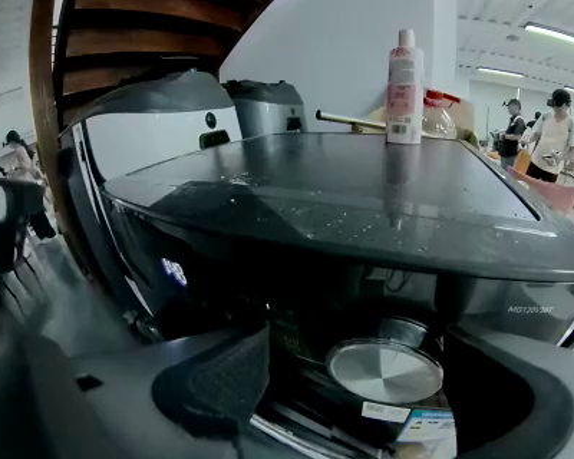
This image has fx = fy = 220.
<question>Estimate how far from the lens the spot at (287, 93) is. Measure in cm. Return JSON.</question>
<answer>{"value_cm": 116.1}</answer>
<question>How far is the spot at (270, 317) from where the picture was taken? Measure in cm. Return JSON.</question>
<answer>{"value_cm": 14.0}</answer>
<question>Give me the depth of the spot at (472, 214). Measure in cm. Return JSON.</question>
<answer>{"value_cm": 9.9}</answer>
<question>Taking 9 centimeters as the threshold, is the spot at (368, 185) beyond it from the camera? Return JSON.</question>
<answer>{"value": true}</answer>
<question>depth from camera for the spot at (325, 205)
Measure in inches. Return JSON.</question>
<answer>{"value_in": 5.4}</answer>
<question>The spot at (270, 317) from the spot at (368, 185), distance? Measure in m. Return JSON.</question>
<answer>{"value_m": 0.121}</answer>
